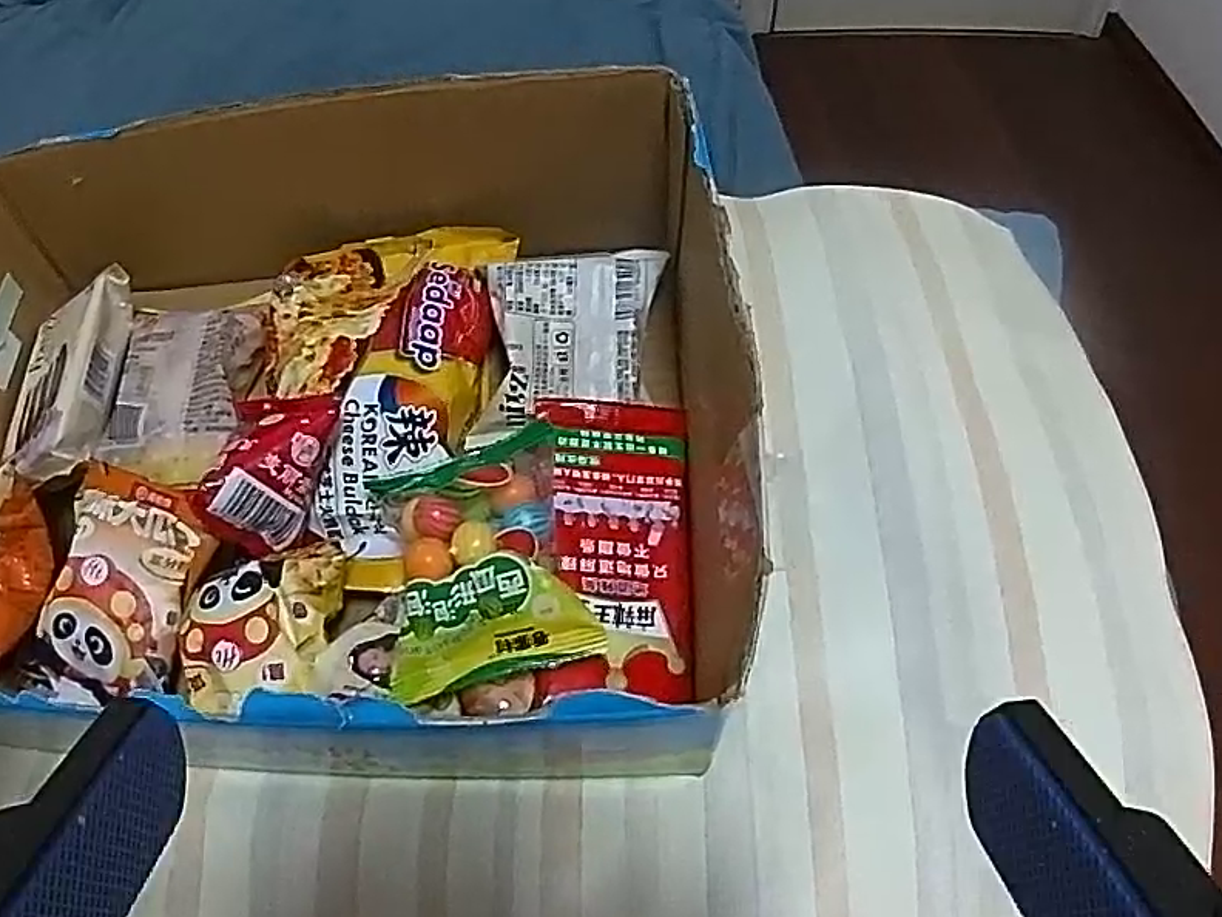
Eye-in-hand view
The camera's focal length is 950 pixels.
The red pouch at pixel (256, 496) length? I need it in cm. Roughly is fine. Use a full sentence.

At its longest, the red pouch at pixel (256, 496) measures roughly 6 centimeters.

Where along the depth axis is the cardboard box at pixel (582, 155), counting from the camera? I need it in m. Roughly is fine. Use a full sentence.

The estimated depth of the cardboard box at pixel (582, 155) from the camera is 0.40 meters.

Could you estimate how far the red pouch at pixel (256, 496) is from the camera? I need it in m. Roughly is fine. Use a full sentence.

The z-distance from the camera to the red pouch at pixel (256, 496) is 0.35 meters.

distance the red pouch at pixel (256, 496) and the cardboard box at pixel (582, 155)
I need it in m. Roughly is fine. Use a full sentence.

The real-world distance between the red pouch at pixel (256, 496) and the cardboard box at pixel (582, 155) is approximately 0.20 meters.

